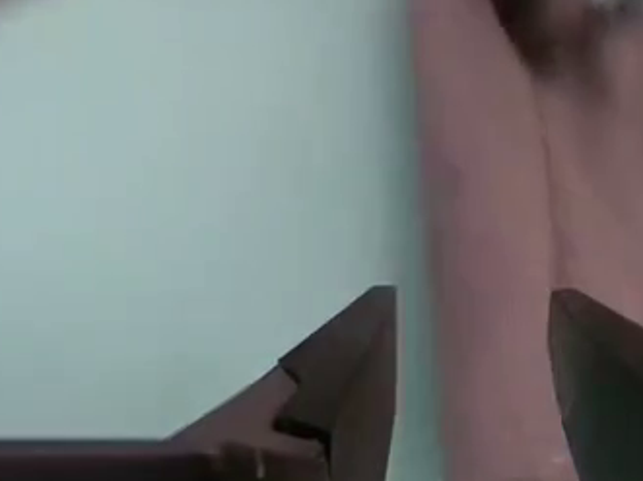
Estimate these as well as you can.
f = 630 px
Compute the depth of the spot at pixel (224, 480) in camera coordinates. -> I'd estimate 3.6 cm.
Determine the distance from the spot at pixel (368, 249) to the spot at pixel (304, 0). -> approx 12.8 cm
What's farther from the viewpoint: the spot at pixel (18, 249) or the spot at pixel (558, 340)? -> The spot at pixel (18, 249) is further away.
